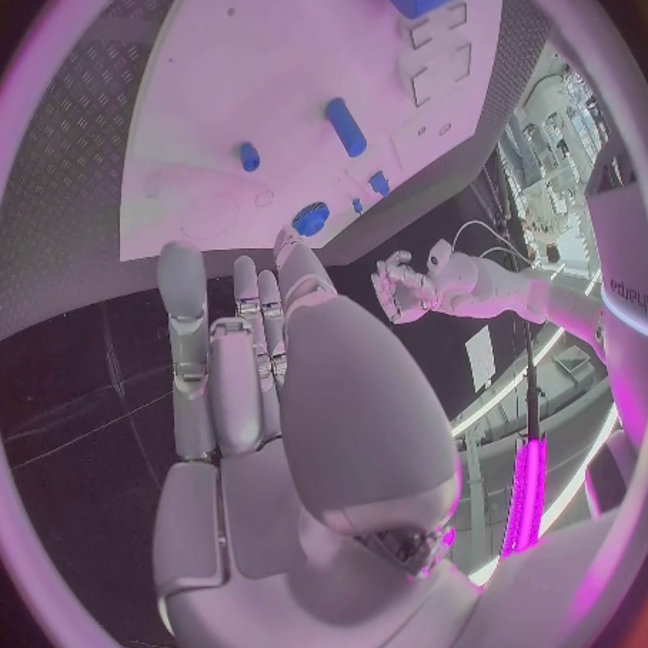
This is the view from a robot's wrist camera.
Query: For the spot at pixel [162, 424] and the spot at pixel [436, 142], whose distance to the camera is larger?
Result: the spot at pixel [162, 424]
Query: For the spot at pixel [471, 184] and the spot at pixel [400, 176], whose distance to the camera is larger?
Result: the spot at pixel [471, 184]
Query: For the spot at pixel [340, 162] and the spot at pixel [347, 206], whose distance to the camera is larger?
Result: the spot at pixel [347, 206]
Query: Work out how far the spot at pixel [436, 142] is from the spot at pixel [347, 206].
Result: 17.4 centimetres
